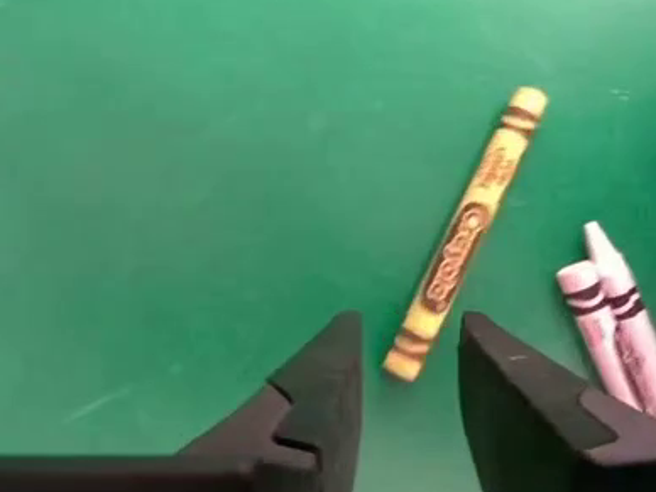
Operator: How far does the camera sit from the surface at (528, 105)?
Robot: 5.3 in
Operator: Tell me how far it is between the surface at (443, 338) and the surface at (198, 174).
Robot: 2.9 in
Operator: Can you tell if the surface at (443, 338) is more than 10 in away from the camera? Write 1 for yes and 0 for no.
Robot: 0
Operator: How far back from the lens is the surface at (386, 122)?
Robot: 5.5 in
